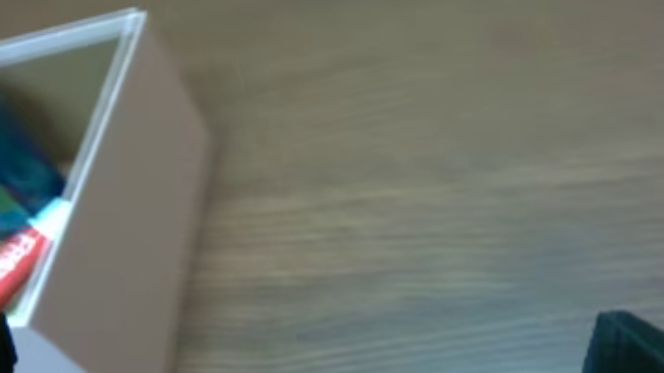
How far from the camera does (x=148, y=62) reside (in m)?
0.31

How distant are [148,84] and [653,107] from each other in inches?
10.40

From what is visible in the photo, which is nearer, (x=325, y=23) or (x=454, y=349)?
(x=454, y=349)

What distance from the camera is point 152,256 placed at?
0.28 meters

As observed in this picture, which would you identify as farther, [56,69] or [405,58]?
[405,58]

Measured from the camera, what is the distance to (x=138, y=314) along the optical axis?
0.878ft

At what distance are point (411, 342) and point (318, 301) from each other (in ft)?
0.16

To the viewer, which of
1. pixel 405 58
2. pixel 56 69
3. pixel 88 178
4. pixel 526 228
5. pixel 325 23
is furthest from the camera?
pixel 325 23

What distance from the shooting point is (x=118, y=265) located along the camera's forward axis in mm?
256

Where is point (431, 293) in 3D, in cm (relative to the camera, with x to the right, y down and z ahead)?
(4.5, 4.8, 28.7)

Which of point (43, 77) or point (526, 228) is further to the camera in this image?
point (43, 77)

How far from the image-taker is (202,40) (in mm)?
474

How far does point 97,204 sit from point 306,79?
0.20m

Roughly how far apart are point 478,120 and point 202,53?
0.23 metres

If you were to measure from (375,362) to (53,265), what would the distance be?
5.53 inches

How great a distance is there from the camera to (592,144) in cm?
31.8

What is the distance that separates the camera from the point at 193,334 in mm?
303

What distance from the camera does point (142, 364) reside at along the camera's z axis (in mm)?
267

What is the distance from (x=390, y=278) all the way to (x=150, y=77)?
0.16 meters

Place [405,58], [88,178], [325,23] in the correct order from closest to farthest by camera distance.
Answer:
[88,178] < [405,58] < [325,23]

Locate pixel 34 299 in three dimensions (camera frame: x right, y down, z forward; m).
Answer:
(-0.101, 0.038, 0.203)

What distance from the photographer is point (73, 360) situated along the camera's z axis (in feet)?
0.72

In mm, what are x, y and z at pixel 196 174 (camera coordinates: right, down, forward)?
(-80, -7, 353)
